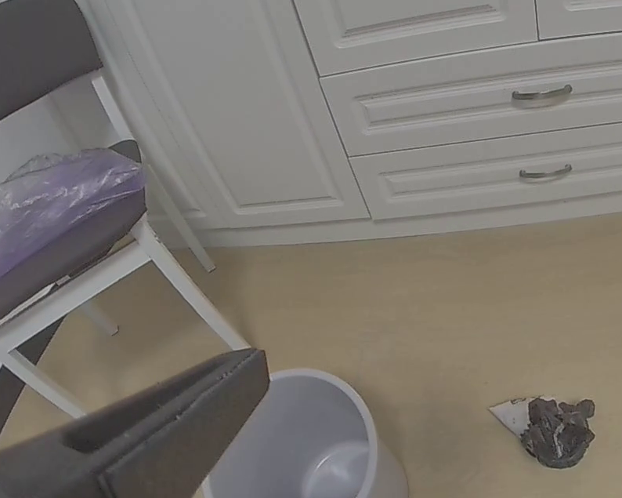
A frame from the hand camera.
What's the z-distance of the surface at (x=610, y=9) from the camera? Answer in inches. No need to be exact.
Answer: 17
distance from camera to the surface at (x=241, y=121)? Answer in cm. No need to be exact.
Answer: 85
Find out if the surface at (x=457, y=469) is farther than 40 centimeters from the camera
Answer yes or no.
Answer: Yes.
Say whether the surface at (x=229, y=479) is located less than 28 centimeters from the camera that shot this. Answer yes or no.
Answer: No.
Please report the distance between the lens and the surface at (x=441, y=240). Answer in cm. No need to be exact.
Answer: 93
